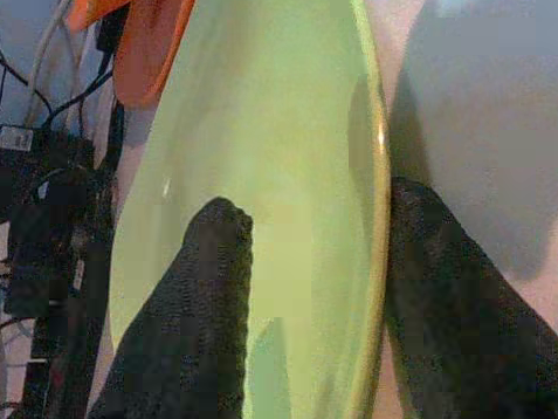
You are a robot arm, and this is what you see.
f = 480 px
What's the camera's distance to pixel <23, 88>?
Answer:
54 cm.
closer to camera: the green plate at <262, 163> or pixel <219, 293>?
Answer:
Pixel <219, 293>.
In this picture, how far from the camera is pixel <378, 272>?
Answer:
9 cm.
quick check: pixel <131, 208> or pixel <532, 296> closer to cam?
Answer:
Pixel <532, 296>.
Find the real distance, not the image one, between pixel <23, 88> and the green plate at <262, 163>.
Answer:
49 cm.
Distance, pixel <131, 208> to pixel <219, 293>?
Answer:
21 cm.
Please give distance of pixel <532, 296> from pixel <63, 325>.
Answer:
40 cm.
